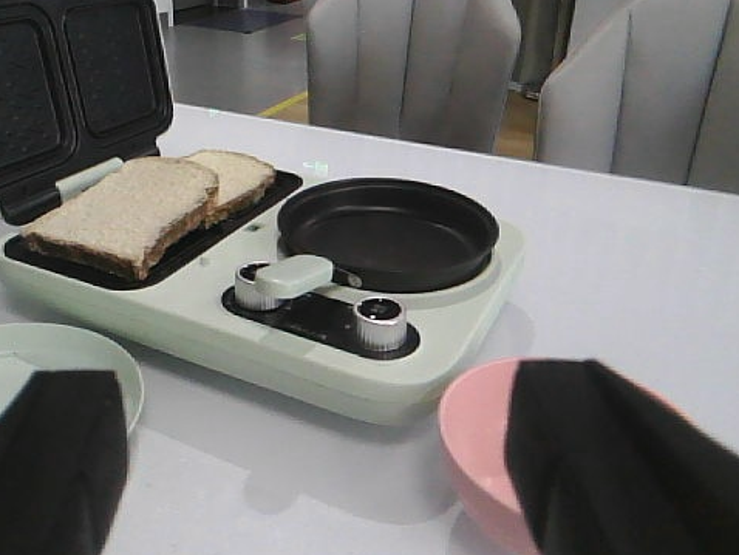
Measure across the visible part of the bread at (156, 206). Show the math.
True size ≈ 13.2 cm
Edge pixels: (71, 260), (213, 171)
Apparent size = √((213 - 71)² + (260 - 171)²) = 168 px
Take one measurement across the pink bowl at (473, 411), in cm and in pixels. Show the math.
True size ≈ 9.5 cm
Edge pixels: (477, 367), (495, 542)
Apparent size = √((495 - 477)² + (542 - 367)²) = 176 px
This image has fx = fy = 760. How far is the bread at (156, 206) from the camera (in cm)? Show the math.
Distance = focal length × true size / apparent size = 760 × 13.2 / 168 = 59.7 cm
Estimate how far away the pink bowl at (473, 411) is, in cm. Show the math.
Distance = focal length × true size / apparent size = 760 × 9.5 / 176 = 41.0 cm
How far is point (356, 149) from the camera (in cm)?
95.0
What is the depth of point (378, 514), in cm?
41.2
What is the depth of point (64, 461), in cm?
8.5
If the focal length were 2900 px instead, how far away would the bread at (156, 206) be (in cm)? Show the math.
Distance = focal length × true size / apparent size = 2900 × 13.2 / 168 = 227.9 cm
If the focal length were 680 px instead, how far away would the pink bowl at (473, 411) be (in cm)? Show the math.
Distance = focal length × true size / apparent size = 680 × 9.5 / 176 = 36.7 cm
